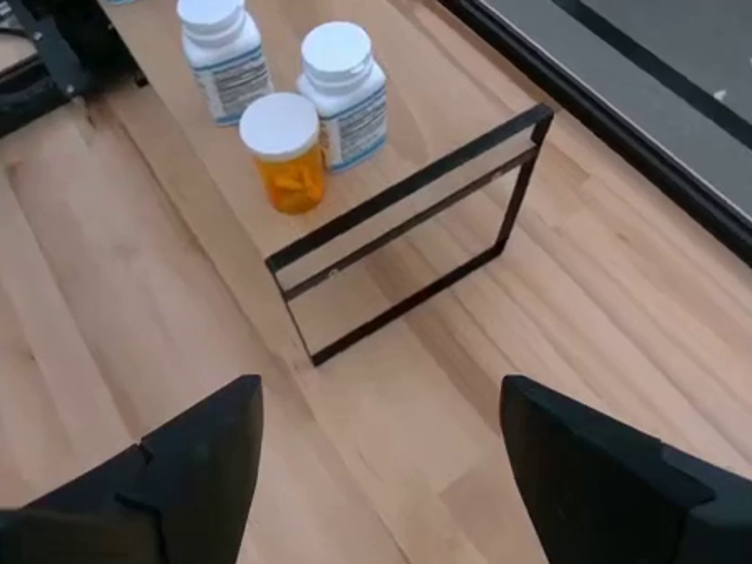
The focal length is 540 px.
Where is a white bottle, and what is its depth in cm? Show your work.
Position in the image: (220, 34)
Edges: (191, 66), (262, 48)
Size in the image = sqrt((262 - 191)^2 + (66 - 48)^2) = 73 px
Actual size: about 4.7 cm
Depth = focal length * actual size / size in the image = 540 * 4.7 / 73 = 34.8 cm
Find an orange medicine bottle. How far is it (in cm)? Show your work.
Position in the image: (280, 118)
Edges: (266, 97), (314, 204)
Size in the image = sqrt((314 - 266)^2 + (204 - 97)^2) = 117 px
Actual size: about 7.3 cm
Depth = focal length * actual size / size in the image = 540 * 7.3 / 117 = 33.7 cm
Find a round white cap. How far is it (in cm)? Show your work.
Position in the image: (335, 49)
Edges: (301, 51), (370, 51)
Size in the image = 370 - 301 = 69 px
Actual size: about 3.8 cm
Depth = focal length * actual size / size in the image = 540 * 3.8 / 69 = 29.7 cm
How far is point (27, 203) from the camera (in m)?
0.570
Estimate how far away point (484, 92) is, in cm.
38.7
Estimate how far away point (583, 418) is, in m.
0.084
